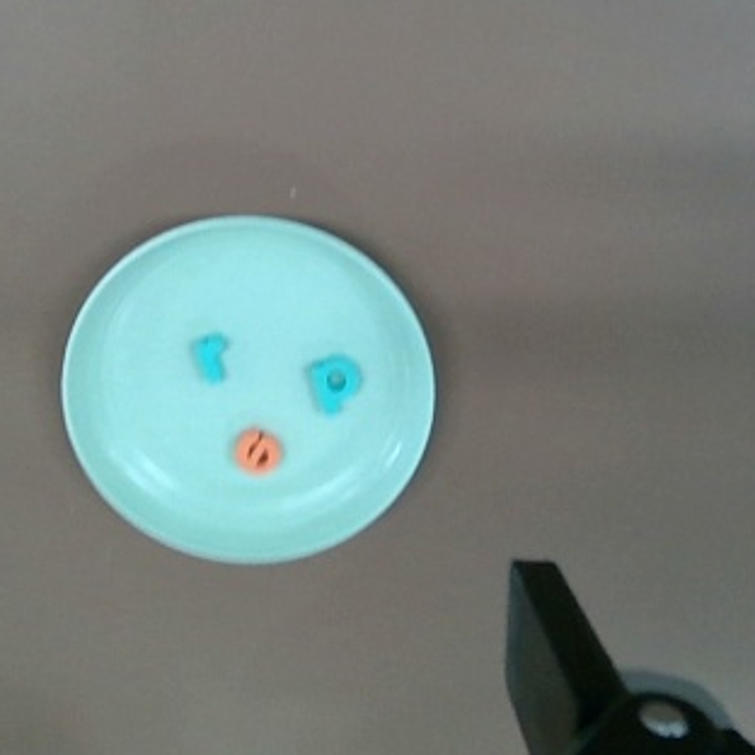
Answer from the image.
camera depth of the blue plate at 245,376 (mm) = 517
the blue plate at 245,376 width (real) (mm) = 197
